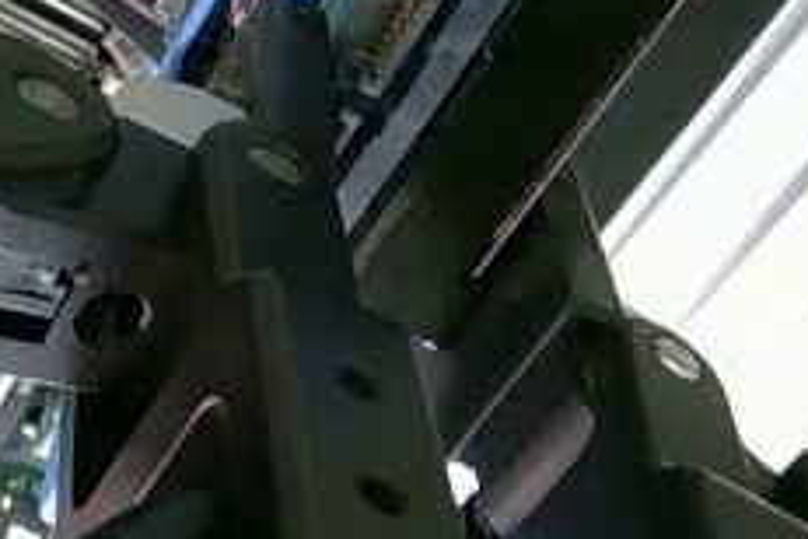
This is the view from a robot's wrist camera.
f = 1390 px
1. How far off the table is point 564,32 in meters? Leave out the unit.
0.297
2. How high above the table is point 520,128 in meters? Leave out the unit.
0.298
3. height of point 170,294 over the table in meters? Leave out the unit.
0.326
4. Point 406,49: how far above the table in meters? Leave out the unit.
0.292
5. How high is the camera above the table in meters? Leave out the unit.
0.418
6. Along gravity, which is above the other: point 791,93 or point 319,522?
point 319,522
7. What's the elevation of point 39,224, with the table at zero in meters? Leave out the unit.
0.330
